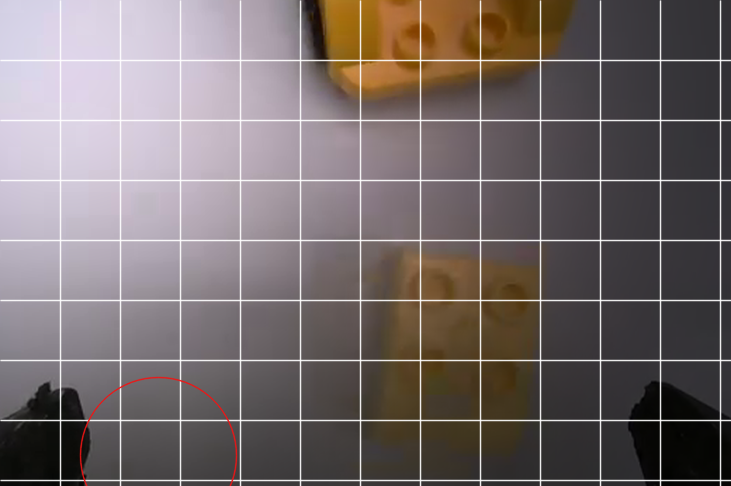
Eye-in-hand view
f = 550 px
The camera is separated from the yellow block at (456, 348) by 118 mm.
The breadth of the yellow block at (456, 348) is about 33 mm.
